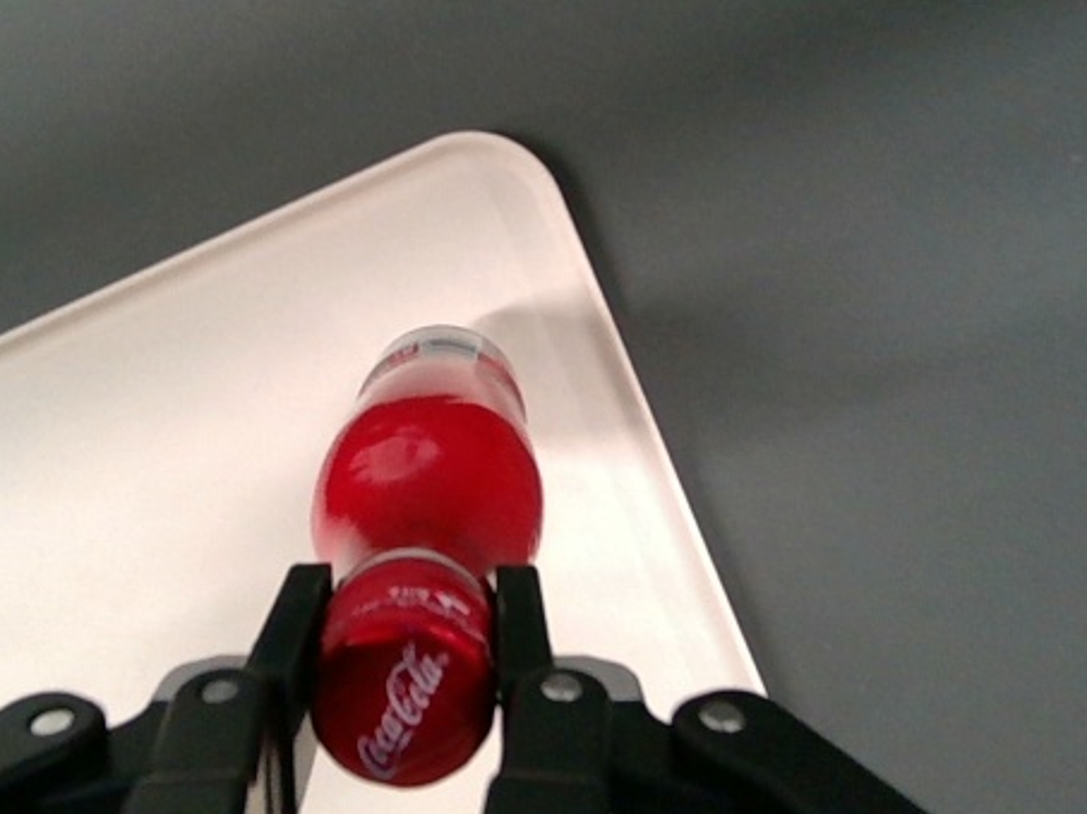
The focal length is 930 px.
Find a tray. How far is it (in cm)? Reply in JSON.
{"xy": [68, 507], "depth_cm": 36.9}
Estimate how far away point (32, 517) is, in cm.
37.2
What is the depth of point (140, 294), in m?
0.36
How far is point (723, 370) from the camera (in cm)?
33.5
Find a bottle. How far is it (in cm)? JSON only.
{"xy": [430, 500], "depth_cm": 16.3}
